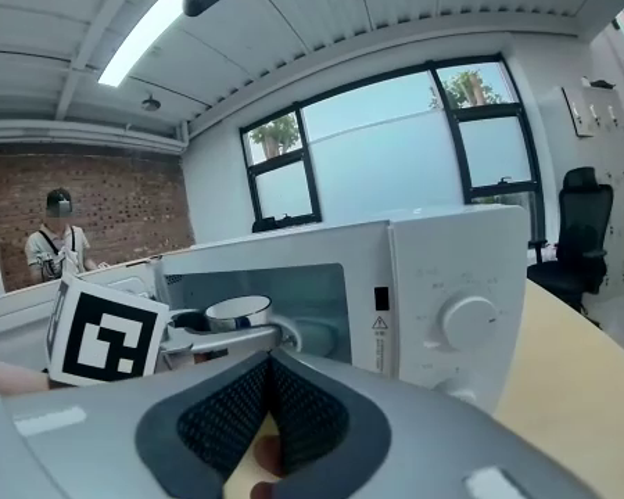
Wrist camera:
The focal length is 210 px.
How far is the microwave seen at (452, 305) away from the spot at pixel (208, 85)?
Answer: Around 3.05 meters.
Check if the microwave seen at (452, 305) is closer to camera than the spot at pixel (126, 147). Yes or no?
Answer: Yes.
Looking at this photo, what's the depth of the spot at pixel (336, 90)?
Answer: Around 2.24 meters.
